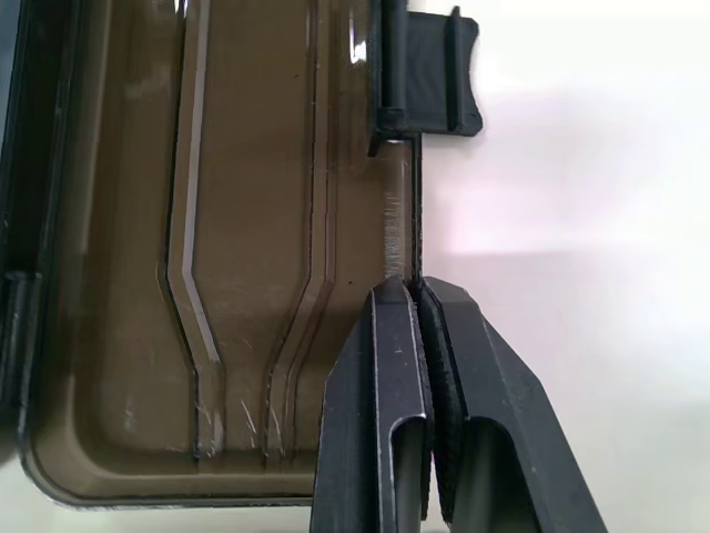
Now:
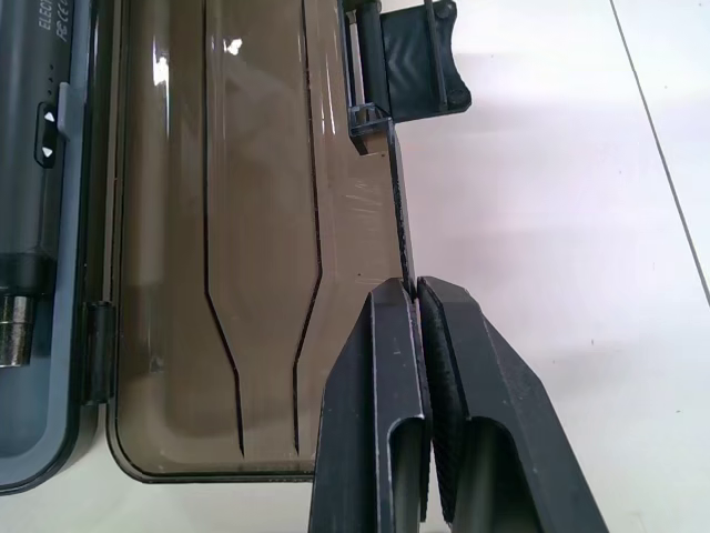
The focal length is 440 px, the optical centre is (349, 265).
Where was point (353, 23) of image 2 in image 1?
moved
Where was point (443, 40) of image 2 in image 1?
moved
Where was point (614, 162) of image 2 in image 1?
out of view
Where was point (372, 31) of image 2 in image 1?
moved
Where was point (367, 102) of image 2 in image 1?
moved
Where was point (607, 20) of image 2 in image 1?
out of view
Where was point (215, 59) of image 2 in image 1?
out of view
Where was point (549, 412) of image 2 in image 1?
on the gripper
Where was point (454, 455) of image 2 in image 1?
on the gripper
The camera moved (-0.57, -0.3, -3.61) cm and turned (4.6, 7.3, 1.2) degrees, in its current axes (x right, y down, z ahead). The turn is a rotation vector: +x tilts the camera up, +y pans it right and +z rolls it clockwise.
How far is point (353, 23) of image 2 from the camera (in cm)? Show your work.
Same point in image 1: it moved, so can't triangulate
Estimated depth ≈ 11.9 cm
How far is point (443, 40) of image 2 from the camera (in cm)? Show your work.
Same point in image 1: it moved, so can't triangulate
Estimated depth ≈ 11.5 cm
